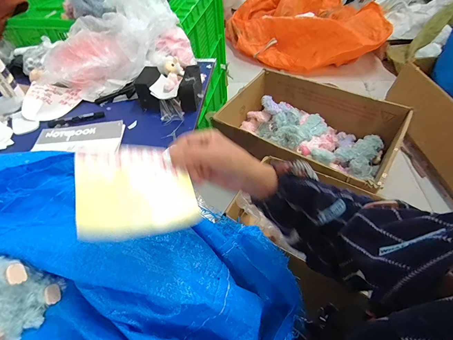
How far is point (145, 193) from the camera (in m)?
0.29
